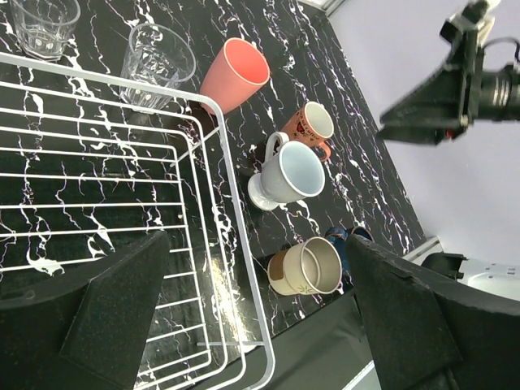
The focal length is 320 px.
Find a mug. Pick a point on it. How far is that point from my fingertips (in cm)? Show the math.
Where the fingertips would meet: pixel (257, 239), depth ≈ 14.9 cm
Mug: pixel (270, 184), depth ≈ 45.7 cm
Ahead = object depth - fingertip depth = 45.7 - 14.9 = 30.8 cm
Right of the fingertips ≈ 1.5 cm
Down from the fingertips ≈ -3.8 cm
Distance = √(ahead² + right² + down²) = √(30.8² + 1.5² + (-3.8)²) = 31.1 cm
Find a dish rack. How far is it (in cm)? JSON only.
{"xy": [91, 141], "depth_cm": 38.5}
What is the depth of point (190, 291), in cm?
39.5
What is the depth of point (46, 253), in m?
0.319
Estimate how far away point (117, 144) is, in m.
0.403
